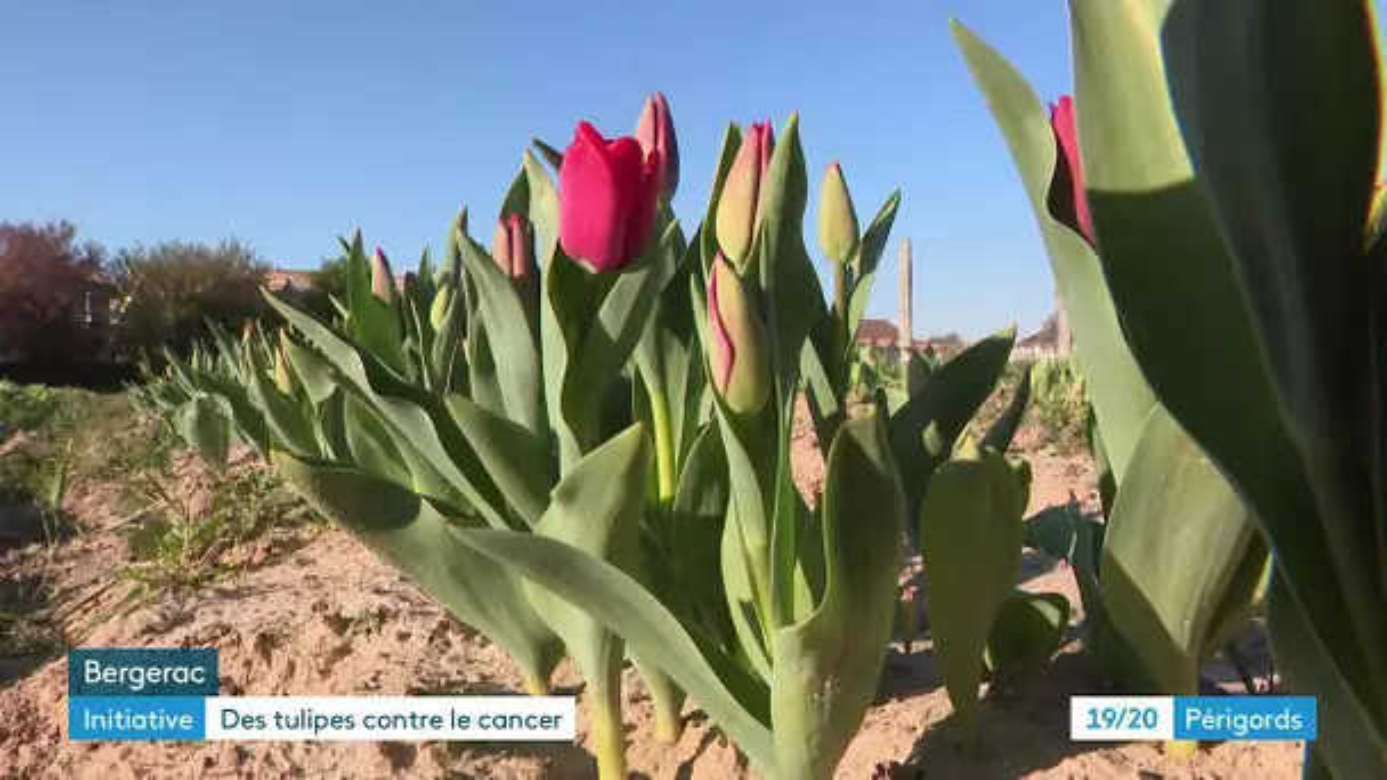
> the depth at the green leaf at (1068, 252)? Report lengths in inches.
17.4
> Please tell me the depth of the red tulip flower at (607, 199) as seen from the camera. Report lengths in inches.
18.8
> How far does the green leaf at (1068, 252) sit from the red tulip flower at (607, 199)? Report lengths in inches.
6.5
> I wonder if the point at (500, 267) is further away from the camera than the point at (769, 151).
yes
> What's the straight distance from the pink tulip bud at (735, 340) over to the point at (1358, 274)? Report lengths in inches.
7.4
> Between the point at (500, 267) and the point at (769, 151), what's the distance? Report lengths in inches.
5.6
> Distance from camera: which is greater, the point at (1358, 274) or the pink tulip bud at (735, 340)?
pink tulip bud at (735, 340)
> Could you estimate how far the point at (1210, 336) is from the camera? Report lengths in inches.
13.6
